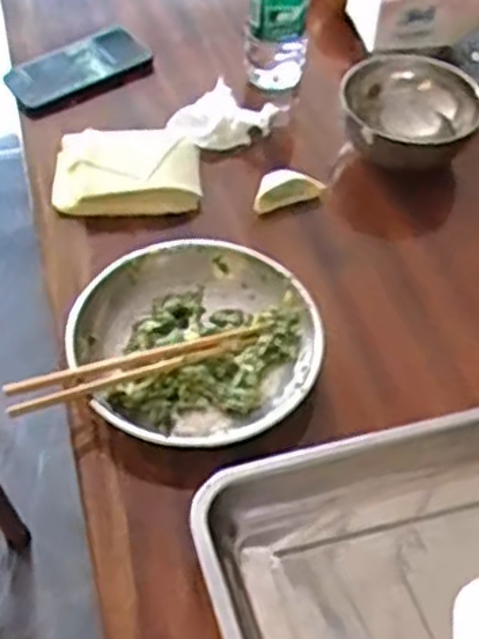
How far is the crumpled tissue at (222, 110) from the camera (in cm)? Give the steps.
Edges: (166, 127), (279, 108)
True span ≈ 11.3 cm
Span in the image = sqrt((279 - 166)^2 + (127 - 108)^2) = 115 px
Focal length ≈ 860 px
Depth = focal length * true span / span in the image = 860 * 11.3 / 115 = 84.5 cm
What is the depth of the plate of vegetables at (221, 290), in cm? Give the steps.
Edges: (64, 343), (324, 343)
True span ≈ 20.5 cm
Span in the image = 324 - 64 = 260 px
Depth = focal length * true span / span in the image = 860 * 20.5 / 260 = 67.8 cm
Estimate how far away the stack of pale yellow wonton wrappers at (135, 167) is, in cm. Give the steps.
Edges: (54, 174), (200, 174)
True span ≈ 13.7 cm
Span in the image = 200 - 54 = 146 px
Depth = focal length * true span / span in the image = 860 * 13.7 / 146 = 80.7 cm
